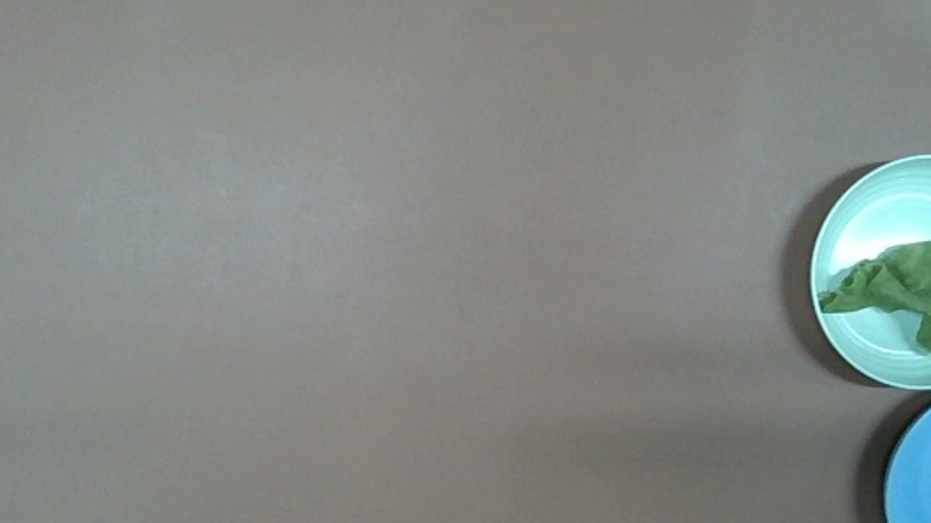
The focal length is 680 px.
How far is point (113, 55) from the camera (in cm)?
57.8
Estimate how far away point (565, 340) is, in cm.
59.8
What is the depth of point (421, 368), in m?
0.598
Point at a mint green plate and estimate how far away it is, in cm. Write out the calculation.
Pixel: (923, 198)
Endpoints: (917, 157), (917, 388)
Size in pixels = 388 − 157 = 231 px
Real size ≈ 19.9 cm
Distance from the camera = focal length × real size / size in pixels = 680 × 19.9 / 231 = 58.6 cm
